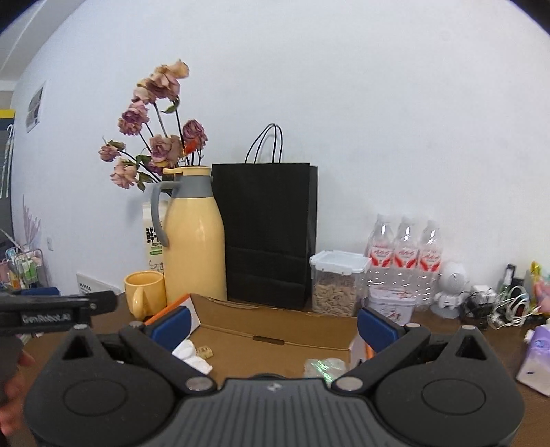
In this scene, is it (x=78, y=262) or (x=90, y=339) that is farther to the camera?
(x=78, y=262)

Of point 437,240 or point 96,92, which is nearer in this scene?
point 437,240

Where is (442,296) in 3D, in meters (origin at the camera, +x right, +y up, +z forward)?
(0.423, -0.122, 0.539)

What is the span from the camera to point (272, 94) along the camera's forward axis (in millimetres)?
604

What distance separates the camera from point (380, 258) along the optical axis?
565 mm

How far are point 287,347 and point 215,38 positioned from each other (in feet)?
2.96

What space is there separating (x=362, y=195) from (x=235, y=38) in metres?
0.62

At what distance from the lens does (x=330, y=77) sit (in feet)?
1.80

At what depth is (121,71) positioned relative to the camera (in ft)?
2.46

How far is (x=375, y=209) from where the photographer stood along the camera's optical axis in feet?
1.95

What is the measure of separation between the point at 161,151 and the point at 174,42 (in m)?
0.57

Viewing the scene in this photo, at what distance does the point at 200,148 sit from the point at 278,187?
0.20 metres

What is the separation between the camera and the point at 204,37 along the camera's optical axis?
61.6 cm

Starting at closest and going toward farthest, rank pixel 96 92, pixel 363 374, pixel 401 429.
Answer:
1. pixel 401 429
2. pixel 363 374
3. pixel 96 92

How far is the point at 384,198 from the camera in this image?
58.3 centimetres

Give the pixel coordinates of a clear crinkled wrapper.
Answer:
[325,368]

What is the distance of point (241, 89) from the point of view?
0.63 metres

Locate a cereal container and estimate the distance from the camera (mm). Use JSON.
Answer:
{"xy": [335, 284], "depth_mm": 526}

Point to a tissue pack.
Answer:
(536, 358)

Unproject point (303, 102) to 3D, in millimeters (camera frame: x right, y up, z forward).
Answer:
(74, 379, 587)
